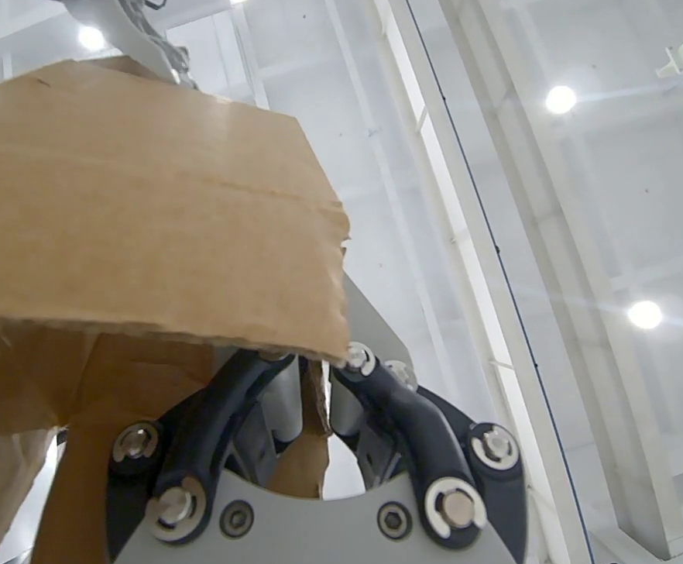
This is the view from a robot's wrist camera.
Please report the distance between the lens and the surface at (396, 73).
5.28 meters.

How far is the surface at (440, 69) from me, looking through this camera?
4.75 meters.

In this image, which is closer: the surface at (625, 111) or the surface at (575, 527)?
The surface at (625, 111).

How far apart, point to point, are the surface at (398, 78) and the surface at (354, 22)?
1.24 meters.

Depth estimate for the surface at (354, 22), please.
5.48 meters.

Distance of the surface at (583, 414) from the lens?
4.96 meters.

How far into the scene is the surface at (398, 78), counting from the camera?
5.28 meters.

